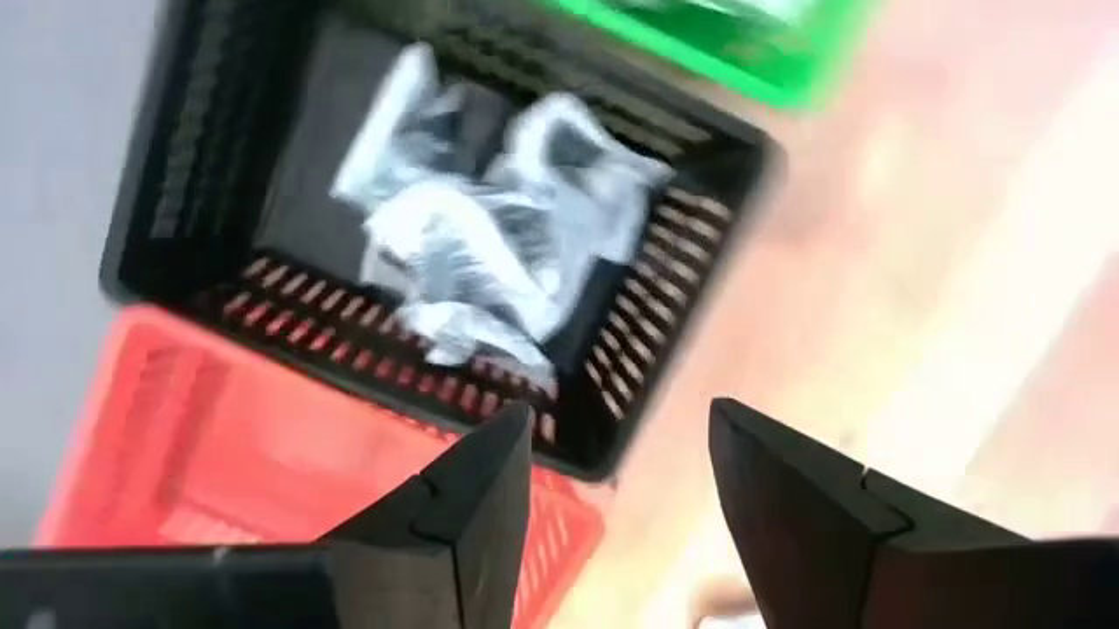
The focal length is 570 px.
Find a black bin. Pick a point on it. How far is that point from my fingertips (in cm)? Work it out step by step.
Where the fingertips would meet: at (616, 419), depth ≈ 11.0 cm
Black bin: at (235, 243), depth ≈ 18.6 cm
Forward = object depth - fingertip depth = 18.6 - 11.0 = 7.6 cm
Right of the fingertips ≈ -11.9 cm
Down from the fingertips ≈ -4.4 cm
Straight-line distance = sqrt(forward^2 + right^2 + down^2) = sqrt(7.6^2 + (-11.9)^2 + (-4.4)^2) = 14.8 cm
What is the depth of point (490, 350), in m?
0.189
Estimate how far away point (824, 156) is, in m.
0.199
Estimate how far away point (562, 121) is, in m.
0.172
